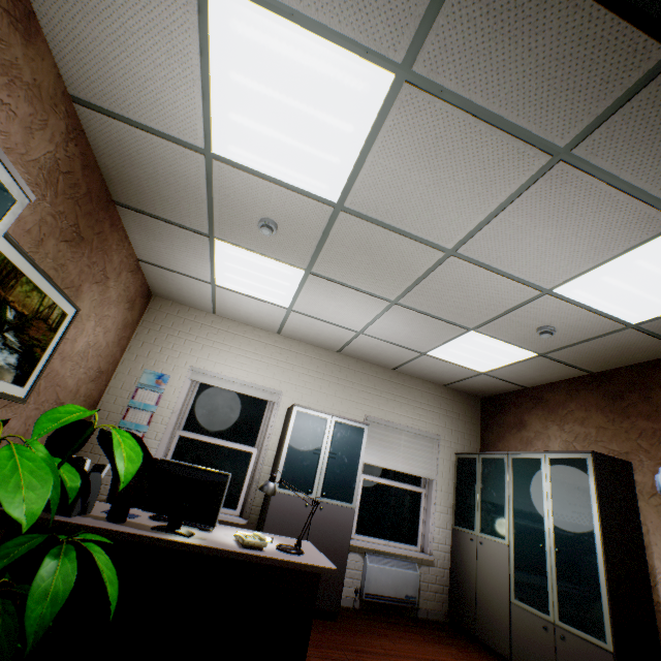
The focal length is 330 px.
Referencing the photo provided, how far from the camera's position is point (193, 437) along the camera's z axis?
14.7 feet

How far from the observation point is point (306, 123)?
78.7 inches

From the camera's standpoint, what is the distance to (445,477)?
5.25m

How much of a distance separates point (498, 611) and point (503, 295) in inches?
143

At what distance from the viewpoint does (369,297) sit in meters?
3.66

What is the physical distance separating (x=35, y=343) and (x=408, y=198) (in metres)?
3.06

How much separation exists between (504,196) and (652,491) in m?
3.37

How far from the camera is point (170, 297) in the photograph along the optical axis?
4797 mm

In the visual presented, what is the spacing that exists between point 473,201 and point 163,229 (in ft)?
9.34

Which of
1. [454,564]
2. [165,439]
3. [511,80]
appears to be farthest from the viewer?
[454,564]

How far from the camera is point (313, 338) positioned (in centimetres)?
506

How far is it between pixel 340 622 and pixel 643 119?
16.5 feet

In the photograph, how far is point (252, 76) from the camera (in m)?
1.82

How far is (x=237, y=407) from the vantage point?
191 inches

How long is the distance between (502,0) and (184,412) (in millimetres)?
4923

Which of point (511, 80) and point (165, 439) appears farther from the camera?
point (165, 439)

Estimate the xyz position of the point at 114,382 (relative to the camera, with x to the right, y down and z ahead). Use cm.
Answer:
(-283, 68, 432)

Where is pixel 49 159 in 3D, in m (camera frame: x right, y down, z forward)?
(-1.84, -1.12, 2.16)

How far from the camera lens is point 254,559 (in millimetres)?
2133

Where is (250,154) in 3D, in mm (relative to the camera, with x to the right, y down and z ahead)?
(-553, -1217, 2283)

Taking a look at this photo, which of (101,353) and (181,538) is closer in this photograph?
(181,538)

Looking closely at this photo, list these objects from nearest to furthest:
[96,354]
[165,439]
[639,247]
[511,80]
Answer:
[511,80]
[639,247]
[96,354]
[165,439]

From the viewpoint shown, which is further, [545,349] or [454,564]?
[454,564]
